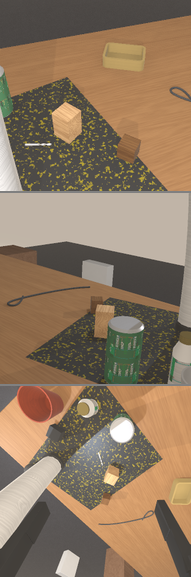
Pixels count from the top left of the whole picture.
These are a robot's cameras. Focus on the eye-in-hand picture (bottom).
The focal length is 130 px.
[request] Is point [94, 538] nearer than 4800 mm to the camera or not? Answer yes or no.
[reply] Yes
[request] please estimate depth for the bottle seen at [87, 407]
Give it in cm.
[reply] Approx. 32.6 cm
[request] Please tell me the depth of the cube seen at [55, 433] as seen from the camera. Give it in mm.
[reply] Approx. 451 mm
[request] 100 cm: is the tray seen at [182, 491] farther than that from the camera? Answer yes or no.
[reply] No
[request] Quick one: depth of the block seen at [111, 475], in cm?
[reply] Approx. 46.4 cm
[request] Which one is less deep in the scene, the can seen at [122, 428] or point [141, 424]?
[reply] The can seen at [122, 428]
